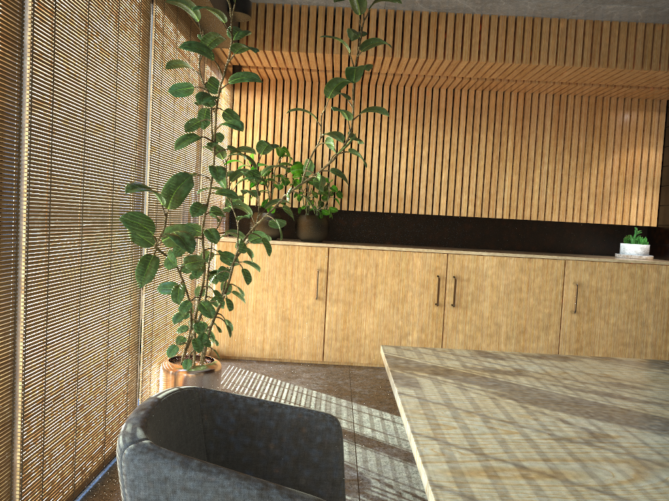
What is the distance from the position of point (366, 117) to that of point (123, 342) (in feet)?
13.8

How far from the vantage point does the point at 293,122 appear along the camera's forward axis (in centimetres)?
654

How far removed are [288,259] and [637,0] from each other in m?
3.91

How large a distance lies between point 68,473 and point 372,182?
4.52 meters

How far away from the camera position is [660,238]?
651 centimetres

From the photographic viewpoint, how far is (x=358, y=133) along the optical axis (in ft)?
22.1

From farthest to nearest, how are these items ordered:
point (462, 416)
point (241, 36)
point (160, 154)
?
point (160, 154) > point (241, 36) > point (462, 416)

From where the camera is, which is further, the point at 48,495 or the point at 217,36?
the point at 217,36

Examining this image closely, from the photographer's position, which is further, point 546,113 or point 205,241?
point 546,113

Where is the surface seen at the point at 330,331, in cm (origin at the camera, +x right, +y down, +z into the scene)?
(-4, 85, 606)

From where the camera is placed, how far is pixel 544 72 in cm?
562

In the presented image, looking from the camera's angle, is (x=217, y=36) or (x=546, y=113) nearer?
(x=217, y=36)

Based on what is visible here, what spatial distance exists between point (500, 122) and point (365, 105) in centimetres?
153

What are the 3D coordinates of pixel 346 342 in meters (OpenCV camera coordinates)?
(0.13, 0.96, 6.06)

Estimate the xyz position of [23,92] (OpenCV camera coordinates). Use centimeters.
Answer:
(-124, -63, 232)

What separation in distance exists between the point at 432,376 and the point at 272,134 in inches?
188

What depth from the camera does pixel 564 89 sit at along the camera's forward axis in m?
6.26

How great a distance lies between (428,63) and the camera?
5532 mm

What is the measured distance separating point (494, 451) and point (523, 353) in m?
1.33

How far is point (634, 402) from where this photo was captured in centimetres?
205

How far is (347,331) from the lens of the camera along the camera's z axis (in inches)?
238

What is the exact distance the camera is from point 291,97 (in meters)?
6.53

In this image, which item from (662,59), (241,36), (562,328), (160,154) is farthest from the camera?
(562,328)
